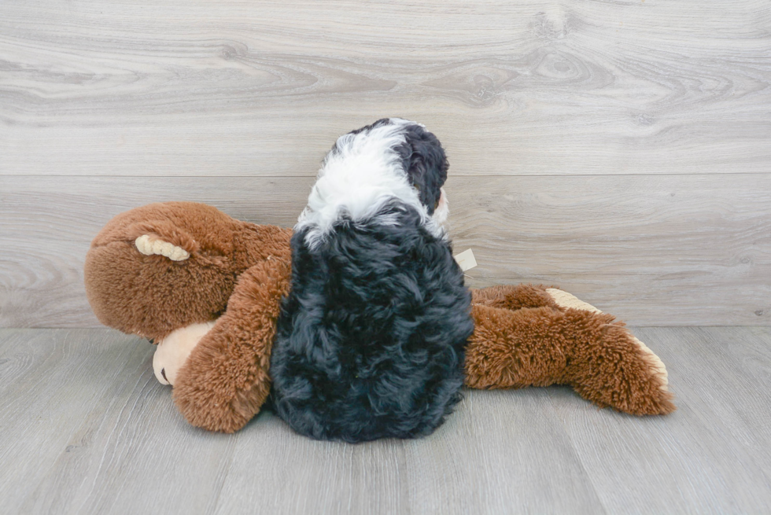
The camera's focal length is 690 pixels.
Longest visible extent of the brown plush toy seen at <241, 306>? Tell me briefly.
550 mm, roughly.

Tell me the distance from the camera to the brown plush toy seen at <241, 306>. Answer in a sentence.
That's 623 mm.

